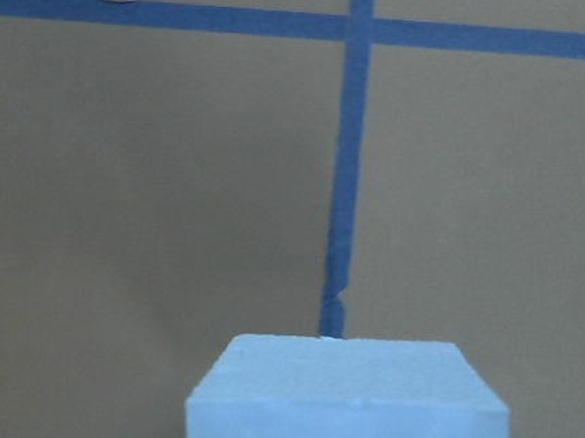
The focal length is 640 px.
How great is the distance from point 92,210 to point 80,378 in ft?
0.221

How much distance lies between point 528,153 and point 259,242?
0.363 feet

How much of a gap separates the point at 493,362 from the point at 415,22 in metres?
0.137

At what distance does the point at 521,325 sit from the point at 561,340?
0.055ft

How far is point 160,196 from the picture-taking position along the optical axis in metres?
0.250

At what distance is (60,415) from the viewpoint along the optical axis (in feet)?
0.839

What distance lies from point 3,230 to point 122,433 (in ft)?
0.306

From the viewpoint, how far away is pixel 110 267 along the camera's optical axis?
25.2 centimetres

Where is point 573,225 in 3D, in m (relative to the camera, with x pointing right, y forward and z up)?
(0.110, 0.249, -0.002)

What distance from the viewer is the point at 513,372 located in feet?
0.830

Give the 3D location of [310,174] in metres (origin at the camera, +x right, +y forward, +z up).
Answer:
(0.007, 0.249, 0.017)

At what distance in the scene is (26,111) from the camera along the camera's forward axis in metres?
0.248

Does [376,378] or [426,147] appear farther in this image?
[426,147]

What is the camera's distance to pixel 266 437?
12.2 cm

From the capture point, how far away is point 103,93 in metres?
0.247

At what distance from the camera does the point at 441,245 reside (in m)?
0.250

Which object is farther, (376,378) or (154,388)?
(154,388)

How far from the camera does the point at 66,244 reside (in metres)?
0.251

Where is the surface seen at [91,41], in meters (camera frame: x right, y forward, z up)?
(-0.078, 0.246, 0.069)

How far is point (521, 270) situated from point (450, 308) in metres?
0.032
